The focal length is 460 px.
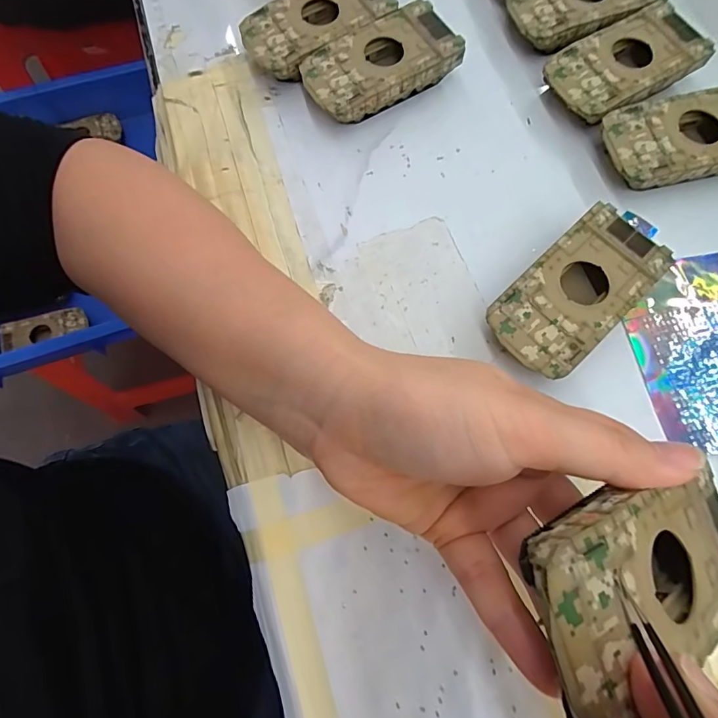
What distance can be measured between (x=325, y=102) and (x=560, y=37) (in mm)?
159

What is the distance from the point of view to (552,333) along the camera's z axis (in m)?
0.229

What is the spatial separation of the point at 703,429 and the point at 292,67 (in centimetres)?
31.3

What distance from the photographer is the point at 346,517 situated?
22.5cm

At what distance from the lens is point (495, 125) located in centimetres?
29.2

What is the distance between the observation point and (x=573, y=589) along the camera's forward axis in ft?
0.388

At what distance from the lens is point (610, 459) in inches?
5.57

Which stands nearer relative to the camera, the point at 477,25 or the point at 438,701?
the point at 438,701

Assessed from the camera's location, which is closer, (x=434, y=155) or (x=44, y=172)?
(x=44, y=172)

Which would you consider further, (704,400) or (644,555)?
(704,400)

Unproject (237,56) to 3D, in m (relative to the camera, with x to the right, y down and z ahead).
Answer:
(-0.084, -0.209, 0.302)

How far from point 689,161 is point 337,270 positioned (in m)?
0.207

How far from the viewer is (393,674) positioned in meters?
0.210

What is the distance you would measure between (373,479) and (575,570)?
2.69 inches

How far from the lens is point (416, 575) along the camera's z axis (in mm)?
221

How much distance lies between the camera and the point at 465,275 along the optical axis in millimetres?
262

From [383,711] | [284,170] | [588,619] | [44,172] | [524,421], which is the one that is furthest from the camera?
[284,170]

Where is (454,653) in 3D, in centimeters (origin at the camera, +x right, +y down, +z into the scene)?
(4.2, 13.1, 21.2)

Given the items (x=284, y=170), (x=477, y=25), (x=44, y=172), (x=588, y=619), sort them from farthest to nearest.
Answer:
(x=477, y=25), (x=284, y=170), (x=44, y=172), (x=588, y=619)

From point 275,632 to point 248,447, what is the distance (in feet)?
0.273

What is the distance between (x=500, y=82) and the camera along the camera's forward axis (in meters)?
0.301

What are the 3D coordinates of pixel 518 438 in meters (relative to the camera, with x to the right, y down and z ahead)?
(0.047, 0.023, 0.139)

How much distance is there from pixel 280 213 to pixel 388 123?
0.314ft
